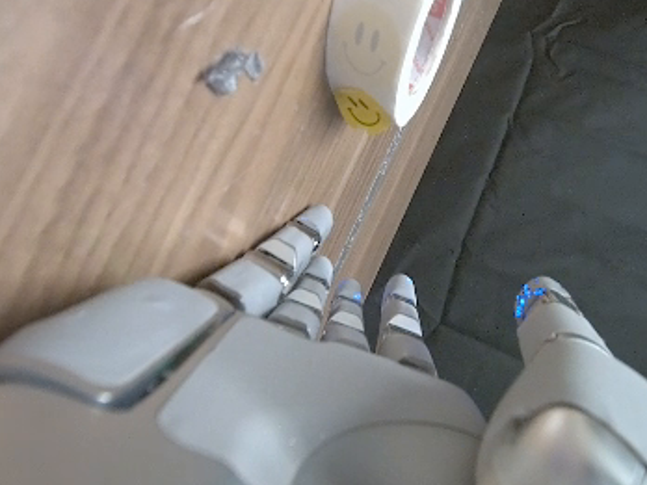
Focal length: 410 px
viewer distance to the spot at x=10, y=307: 3.2 inches
further back: the spot at x=10, y=413 or the spot at x=212, y=116: The spot at x=212, y=116
the spot at x=116, y=274 depth from viewpoint: 4.0 inches
farther from camera (the spot at x=437, y=322 vs the spot at x=281, y=266): The spot at x=437, y=322
